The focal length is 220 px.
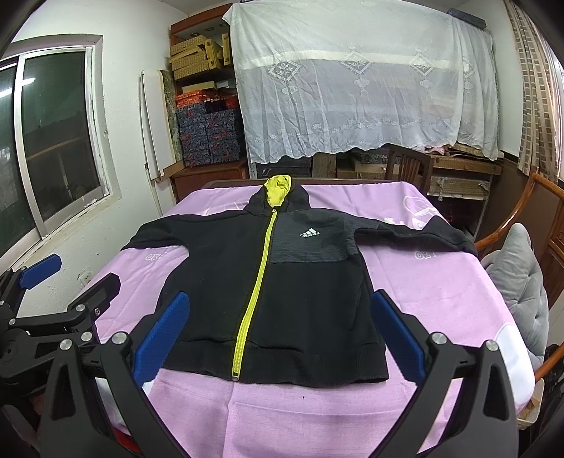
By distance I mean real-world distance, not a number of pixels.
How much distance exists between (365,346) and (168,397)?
0.831ft

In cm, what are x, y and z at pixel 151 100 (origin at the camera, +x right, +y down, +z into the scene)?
(-92.2, -91.5, 115.9)

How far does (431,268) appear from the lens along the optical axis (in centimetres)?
35.5

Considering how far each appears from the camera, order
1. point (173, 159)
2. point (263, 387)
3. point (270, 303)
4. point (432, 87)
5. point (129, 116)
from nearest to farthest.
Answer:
point (263, 387) < point (270, 303) < point (432, 87) < point (129, 116) < point (173, 159)

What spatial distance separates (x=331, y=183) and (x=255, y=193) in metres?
0.278

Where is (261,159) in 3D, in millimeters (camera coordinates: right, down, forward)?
(-128, -443, 1354)

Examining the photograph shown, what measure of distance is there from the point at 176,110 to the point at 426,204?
5.864ft

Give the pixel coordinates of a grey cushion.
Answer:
[522,275]

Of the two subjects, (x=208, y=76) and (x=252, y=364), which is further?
(x=208, y=76)

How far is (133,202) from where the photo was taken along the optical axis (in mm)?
1224

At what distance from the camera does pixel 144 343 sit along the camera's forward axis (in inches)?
2.48

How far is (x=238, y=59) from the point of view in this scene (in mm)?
1055

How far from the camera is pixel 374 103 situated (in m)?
1.082

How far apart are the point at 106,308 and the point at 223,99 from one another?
1.802m

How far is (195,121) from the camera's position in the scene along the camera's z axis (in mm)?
1462

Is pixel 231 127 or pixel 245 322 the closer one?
pixel 245 322

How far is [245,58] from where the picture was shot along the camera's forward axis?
104.5cm

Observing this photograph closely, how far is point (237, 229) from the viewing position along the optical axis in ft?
1.689
